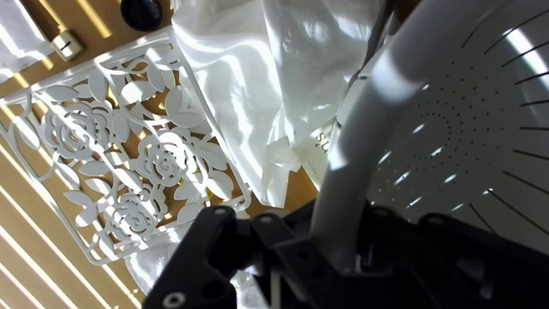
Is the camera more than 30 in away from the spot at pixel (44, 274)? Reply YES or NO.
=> NO.
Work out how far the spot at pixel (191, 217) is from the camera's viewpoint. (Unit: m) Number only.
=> 0.305
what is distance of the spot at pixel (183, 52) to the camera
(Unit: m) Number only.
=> 0.249
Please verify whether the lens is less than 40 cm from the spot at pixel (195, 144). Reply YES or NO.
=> YES.
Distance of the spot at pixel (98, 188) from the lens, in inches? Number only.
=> 11.3
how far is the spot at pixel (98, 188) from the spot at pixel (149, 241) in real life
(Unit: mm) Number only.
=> 66
